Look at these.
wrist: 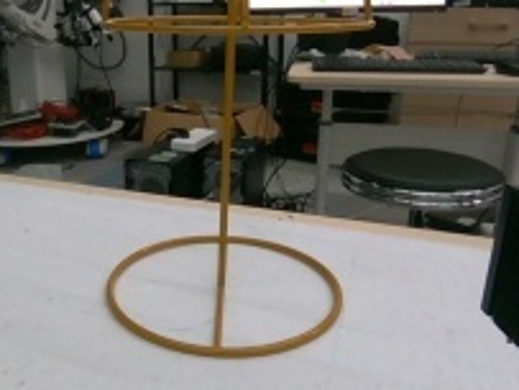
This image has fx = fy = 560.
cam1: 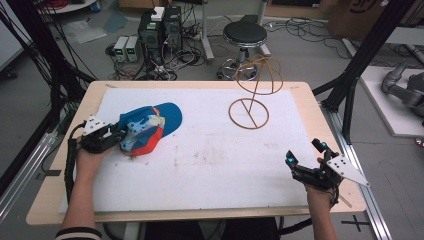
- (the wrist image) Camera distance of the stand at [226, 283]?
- 40 cm
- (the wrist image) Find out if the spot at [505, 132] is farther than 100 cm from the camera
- yes
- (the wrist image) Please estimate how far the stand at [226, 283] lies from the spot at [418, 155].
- 102 cm
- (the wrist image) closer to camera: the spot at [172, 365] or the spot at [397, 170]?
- the spot at [172, 365]
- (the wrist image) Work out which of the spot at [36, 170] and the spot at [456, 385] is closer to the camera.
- the spot at [456, 385]
